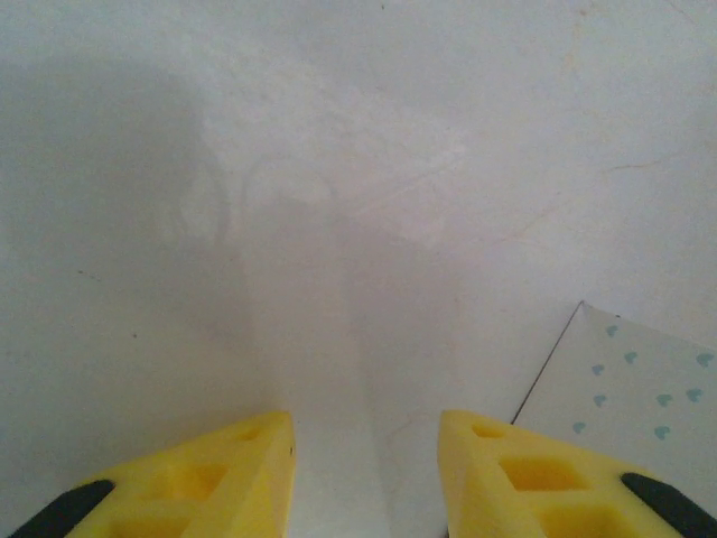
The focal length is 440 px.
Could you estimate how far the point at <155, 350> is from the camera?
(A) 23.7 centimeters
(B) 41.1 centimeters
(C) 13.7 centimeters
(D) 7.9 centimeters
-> (D) 7.9 centimeters
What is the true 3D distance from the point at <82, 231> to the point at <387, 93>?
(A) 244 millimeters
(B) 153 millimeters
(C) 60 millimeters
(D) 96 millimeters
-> (C) 60 millimeters
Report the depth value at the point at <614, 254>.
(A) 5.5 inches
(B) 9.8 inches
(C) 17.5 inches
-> (A) 5.5 inches
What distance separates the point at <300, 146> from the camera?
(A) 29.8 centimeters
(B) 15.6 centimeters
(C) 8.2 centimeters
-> (C) 8.2 centimeters
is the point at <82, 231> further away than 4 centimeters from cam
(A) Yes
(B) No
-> (A) Yes
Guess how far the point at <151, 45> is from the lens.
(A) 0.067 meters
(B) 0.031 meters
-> (A) 0.067 meters
